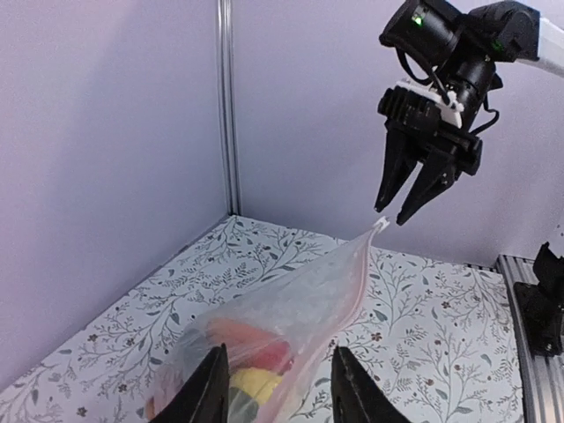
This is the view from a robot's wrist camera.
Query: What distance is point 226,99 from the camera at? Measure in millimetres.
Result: About 726 mm from the camera.
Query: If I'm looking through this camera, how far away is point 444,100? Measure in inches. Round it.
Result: 9 in or so.
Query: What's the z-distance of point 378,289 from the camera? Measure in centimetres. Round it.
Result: Somewhere near 53 cm.
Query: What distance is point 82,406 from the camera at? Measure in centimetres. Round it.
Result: The camera is 29 cm from point 82,406.
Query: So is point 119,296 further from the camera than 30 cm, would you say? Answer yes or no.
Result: yes
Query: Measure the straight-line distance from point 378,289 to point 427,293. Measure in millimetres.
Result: They're about 99 mm apart.
